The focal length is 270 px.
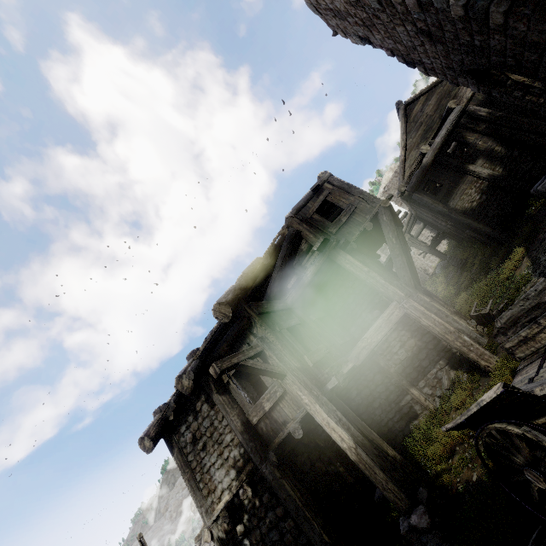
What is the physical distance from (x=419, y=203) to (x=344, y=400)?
12484mm

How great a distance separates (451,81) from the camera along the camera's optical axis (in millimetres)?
10766

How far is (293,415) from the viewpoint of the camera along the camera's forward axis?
6.45m

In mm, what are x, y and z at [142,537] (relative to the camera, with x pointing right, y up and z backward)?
(-6940, -13994, -14469)

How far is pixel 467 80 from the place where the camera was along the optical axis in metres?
9.97

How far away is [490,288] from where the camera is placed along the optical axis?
11289 mm

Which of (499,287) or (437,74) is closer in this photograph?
(499,287)

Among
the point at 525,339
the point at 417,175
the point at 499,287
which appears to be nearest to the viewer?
the point at 525,339

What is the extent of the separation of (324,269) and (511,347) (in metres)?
5.90

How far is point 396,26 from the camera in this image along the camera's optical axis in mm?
8453

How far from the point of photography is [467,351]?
6703mm

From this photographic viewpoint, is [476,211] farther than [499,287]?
Yes

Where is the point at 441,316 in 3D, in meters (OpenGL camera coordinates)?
(5.50, -1.43, -8.91)

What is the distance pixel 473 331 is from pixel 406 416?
3640 mm

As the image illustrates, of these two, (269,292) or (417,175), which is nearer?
(269,292)

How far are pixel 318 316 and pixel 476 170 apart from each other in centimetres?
1279

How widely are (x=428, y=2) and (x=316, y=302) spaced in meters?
9.18

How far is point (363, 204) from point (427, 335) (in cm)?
526

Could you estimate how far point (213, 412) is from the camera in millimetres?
7613

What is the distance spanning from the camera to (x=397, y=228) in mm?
13727

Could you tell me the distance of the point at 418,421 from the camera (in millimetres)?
9180

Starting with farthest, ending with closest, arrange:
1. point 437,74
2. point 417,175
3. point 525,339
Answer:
point 417,175 → point 437,74 → point 525,339

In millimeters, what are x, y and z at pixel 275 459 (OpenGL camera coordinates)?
(69, -4321, -6328)
